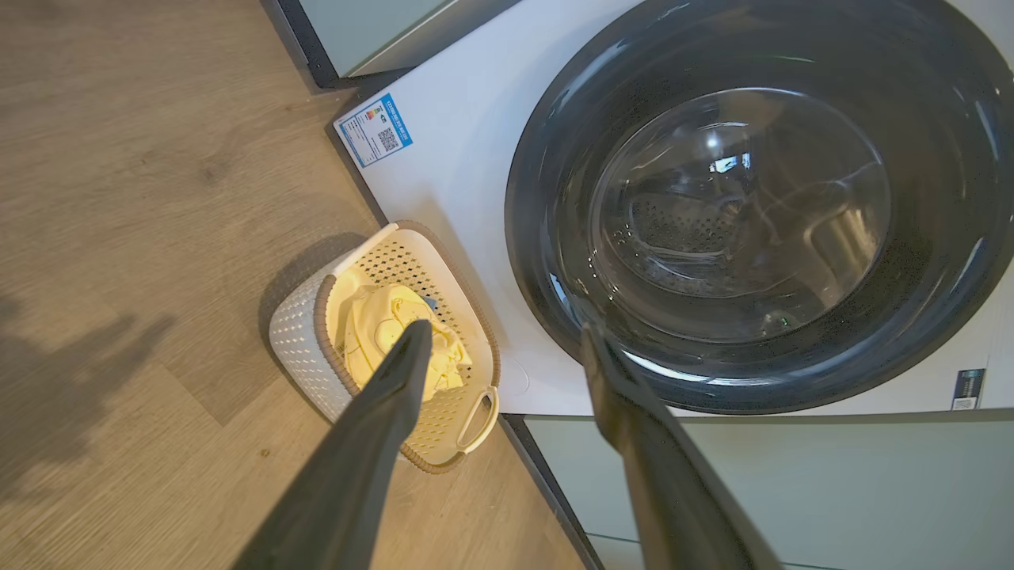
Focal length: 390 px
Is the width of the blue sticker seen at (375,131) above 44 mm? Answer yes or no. Yes
